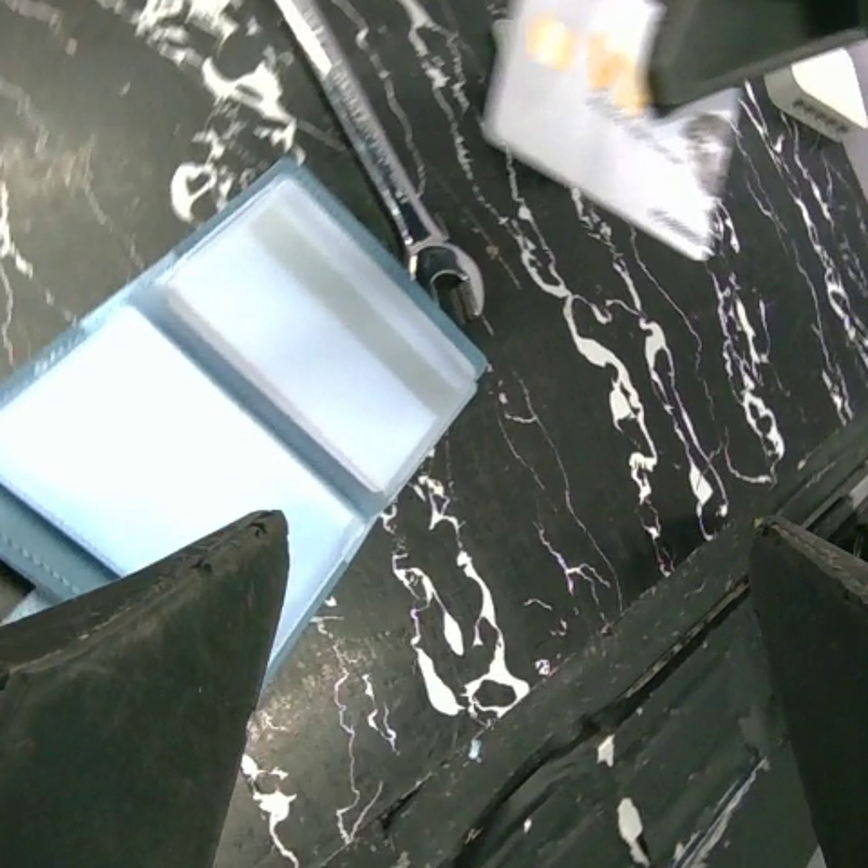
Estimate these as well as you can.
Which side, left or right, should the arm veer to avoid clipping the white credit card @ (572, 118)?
Left

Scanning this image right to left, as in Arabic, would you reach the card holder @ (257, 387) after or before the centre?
After

